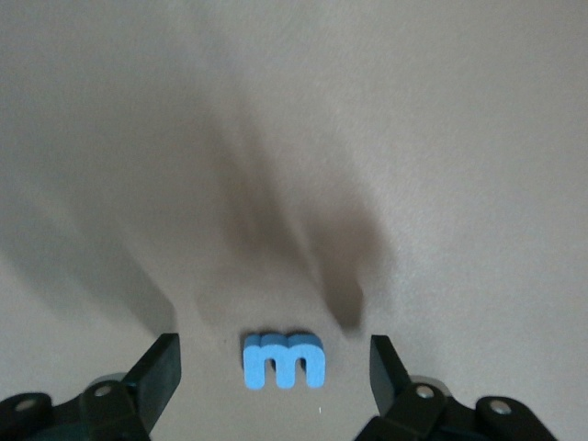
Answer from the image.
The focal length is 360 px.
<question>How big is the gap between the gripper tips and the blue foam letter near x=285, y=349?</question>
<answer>I estimate 0.016 meters.</answer>
